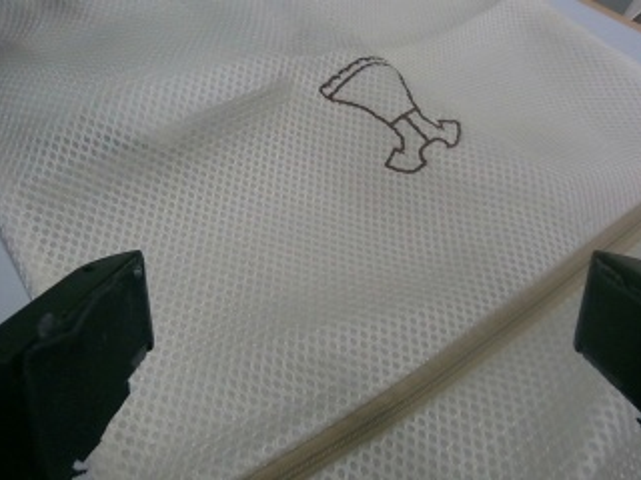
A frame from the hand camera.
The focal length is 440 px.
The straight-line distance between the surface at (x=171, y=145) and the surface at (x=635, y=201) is 0.24 metres.
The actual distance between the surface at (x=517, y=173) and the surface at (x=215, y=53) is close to 0.18 metres.
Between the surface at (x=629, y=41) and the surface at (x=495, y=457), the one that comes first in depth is the surface at (x=495, y=457).
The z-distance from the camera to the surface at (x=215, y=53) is 0.24 metres.
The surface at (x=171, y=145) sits 0.21 metres from the camera.
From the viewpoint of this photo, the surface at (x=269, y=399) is 0.16 metres away.
